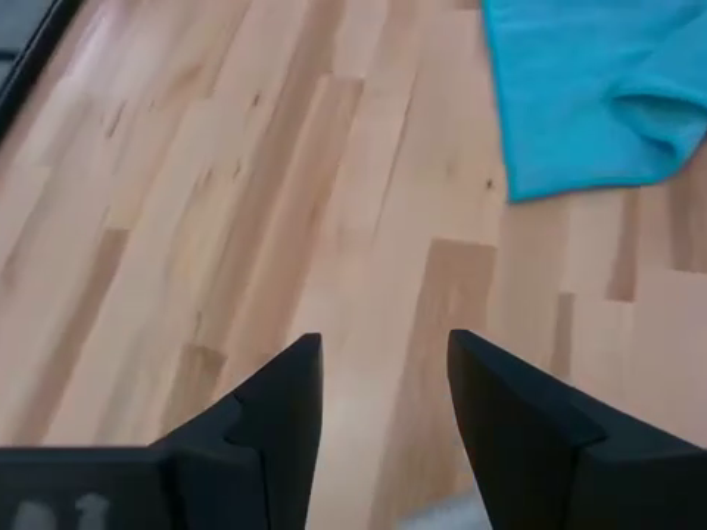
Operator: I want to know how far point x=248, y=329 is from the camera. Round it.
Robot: ~36 centimetres
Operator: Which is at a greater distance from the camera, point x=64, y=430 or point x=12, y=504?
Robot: point x=64, y=430
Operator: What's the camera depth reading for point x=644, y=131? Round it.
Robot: ~34 centimetres
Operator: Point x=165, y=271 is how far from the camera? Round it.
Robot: ~40 centimetres
